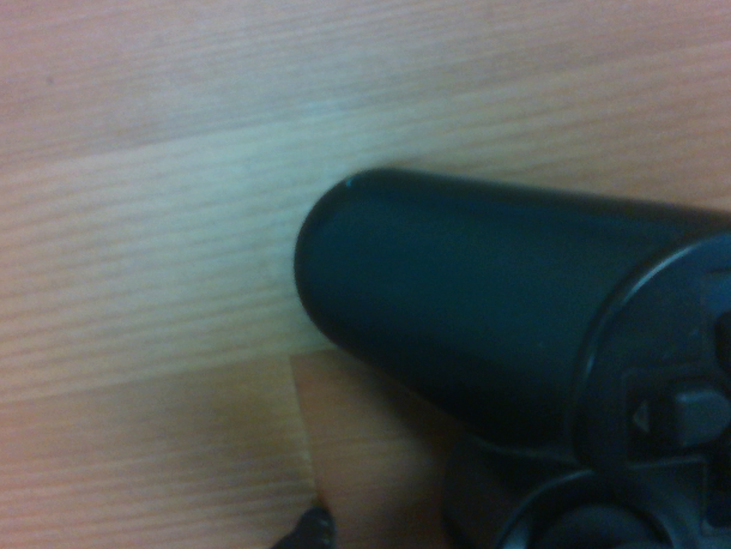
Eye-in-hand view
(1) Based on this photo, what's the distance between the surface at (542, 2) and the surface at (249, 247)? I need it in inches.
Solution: Looks like 2.4 in.
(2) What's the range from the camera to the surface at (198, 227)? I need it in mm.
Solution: Depth: 119 mm.
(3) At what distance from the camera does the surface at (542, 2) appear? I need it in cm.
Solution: Roughly 11.4 cm.
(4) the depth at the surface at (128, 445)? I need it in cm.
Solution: 12.5 cm or so.
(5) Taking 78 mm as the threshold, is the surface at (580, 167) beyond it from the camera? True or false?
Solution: true
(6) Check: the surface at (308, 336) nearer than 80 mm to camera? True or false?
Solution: false
